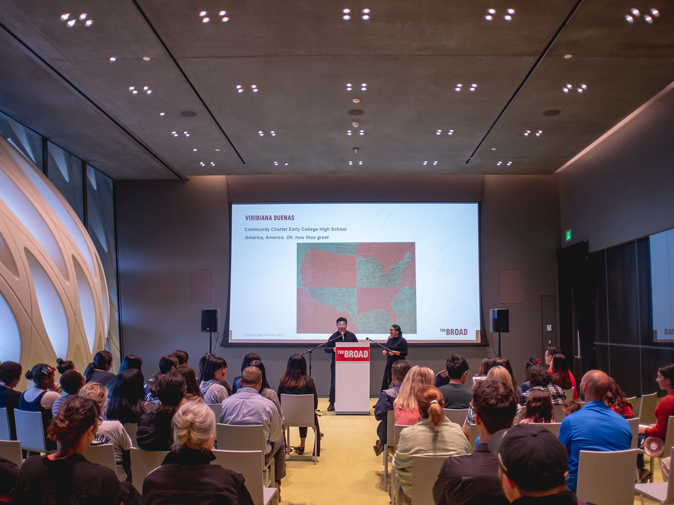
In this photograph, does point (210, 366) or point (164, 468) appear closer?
point (164, 468)

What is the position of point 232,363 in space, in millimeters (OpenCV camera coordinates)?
(-2059, 2187, 10739)

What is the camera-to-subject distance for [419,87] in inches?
277

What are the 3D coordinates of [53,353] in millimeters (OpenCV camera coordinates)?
(-3582, 1284, 6910)

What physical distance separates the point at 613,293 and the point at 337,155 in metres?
5.23

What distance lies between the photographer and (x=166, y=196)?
445 inches

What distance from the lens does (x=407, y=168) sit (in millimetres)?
10490

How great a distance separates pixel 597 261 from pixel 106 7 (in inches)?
336

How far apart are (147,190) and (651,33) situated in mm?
9116

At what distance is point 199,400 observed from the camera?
2634 millimetres

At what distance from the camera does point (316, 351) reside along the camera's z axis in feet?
34.8

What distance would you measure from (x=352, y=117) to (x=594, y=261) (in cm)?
525

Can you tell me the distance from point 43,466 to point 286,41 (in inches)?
192

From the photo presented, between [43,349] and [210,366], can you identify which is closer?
[210,366]

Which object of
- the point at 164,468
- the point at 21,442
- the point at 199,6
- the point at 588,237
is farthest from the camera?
the point at 588,237

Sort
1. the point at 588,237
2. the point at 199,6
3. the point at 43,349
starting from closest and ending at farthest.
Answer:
the point at 199,6 < the point at 43,349 < the point at 588,237

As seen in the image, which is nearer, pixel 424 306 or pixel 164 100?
pixel 164 100

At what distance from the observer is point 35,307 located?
6.67 metres

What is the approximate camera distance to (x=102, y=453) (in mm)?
3101

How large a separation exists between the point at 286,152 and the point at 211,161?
1.48 metres

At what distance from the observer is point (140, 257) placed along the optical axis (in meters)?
11.1

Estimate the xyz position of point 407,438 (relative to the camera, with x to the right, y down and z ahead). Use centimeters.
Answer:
(42, 111, 323)

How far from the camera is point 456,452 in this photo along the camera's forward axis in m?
3.16
